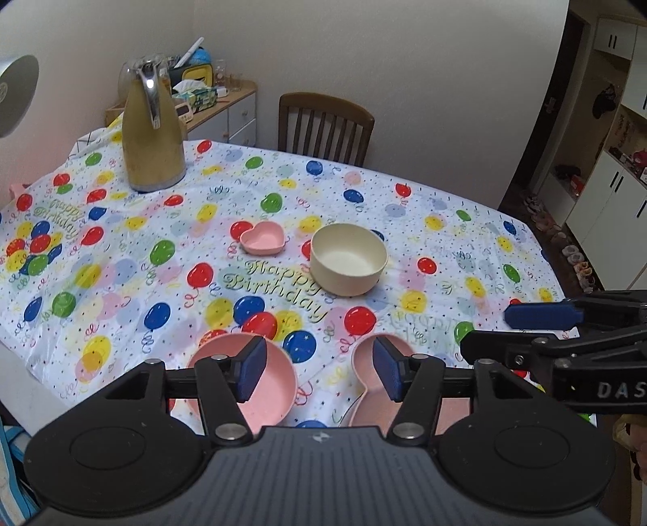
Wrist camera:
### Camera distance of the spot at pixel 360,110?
41.7 inches

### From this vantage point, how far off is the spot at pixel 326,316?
15.8 inches

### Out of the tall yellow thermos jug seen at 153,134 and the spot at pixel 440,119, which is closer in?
the tall yellow thermos jug seen at 153,134

